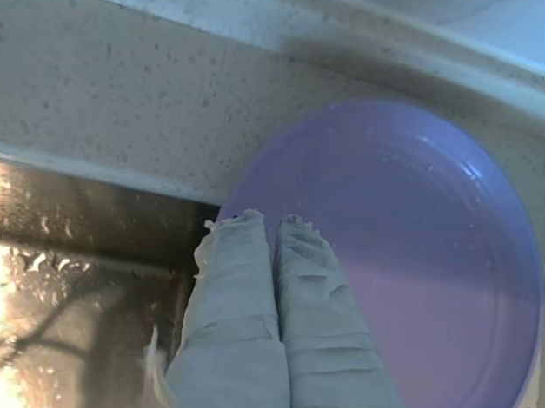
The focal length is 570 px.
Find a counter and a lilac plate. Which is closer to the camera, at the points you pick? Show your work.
Counter: at (89, 93), depth: about 27.9 cm
Lilac plate: at (420, 240), depth: about 30.8 cm
Depths: 27.9 < 30.8
Answer: counter
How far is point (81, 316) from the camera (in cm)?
49.2
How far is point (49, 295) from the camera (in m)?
0.485
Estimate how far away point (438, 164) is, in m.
0.306
